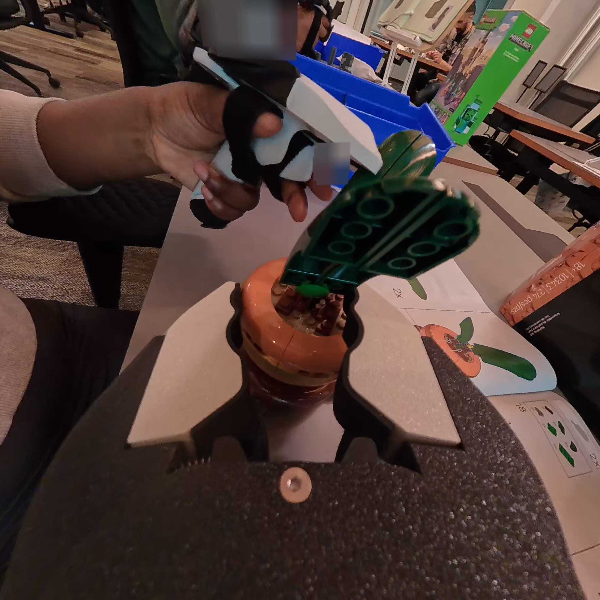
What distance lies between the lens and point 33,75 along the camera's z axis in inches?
78.58

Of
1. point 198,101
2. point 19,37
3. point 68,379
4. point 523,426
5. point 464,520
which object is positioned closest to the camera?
point 464,520

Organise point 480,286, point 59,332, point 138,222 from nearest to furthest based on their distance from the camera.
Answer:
point 59,332, point 138,222, point 480,286

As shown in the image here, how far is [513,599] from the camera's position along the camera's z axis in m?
0.037

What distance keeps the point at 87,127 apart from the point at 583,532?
452 millimetres

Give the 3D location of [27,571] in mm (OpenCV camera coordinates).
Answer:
(-44, 44, 41)

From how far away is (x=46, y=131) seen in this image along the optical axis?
0.206 metres

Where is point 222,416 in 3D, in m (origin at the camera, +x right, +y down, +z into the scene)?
(-0.020, 0.030, 0.065)

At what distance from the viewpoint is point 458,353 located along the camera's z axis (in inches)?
9.15

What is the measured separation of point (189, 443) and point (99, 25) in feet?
17.633

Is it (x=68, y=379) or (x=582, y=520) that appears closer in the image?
(x=582, y=520)

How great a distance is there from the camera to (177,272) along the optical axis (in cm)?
22.4

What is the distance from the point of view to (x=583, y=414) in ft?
0.776

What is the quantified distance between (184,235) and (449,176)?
0.619m

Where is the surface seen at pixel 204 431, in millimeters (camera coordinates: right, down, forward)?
(-23, 32, 62)

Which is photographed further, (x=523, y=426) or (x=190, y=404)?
(x=523, y=426)

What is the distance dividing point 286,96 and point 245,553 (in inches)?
6.38

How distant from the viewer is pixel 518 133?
1.754m

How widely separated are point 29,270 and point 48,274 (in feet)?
0.201

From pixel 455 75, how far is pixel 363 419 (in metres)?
1.093

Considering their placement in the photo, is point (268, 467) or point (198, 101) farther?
point (198, 101)

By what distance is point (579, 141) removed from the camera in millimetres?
1984

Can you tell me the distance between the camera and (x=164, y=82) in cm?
72.3
